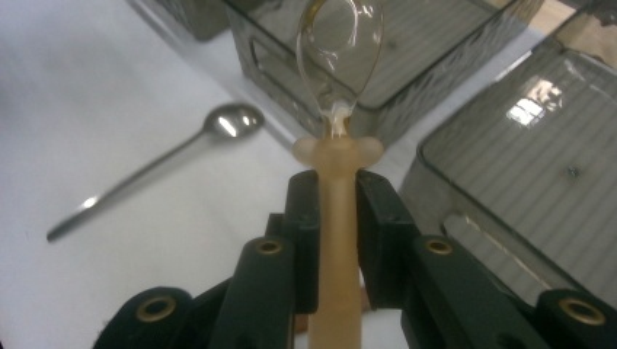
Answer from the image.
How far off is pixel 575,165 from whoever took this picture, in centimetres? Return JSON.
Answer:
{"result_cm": 24.5}
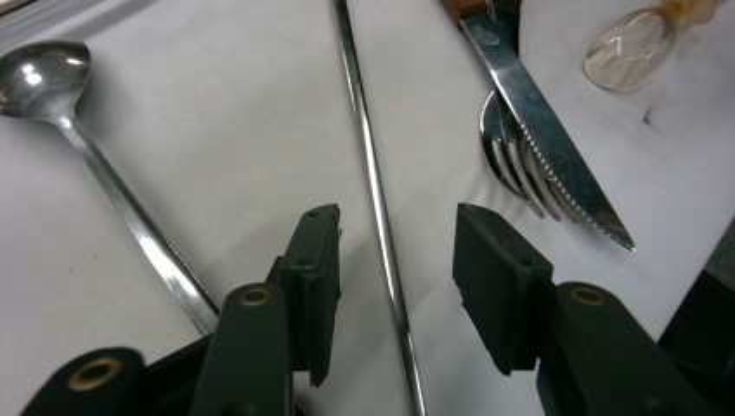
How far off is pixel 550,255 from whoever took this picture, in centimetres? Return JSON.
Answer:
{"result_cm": 12.6}
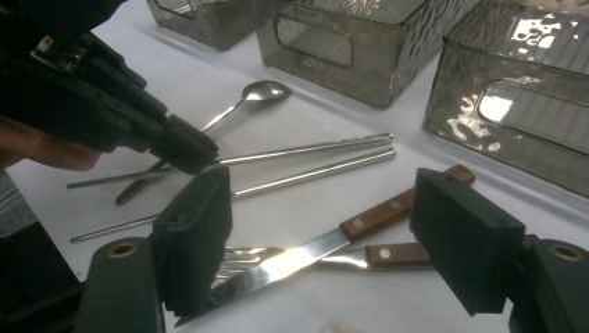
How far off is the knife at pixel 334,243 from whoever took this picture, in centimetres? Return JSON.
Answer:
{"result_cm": 18.2}
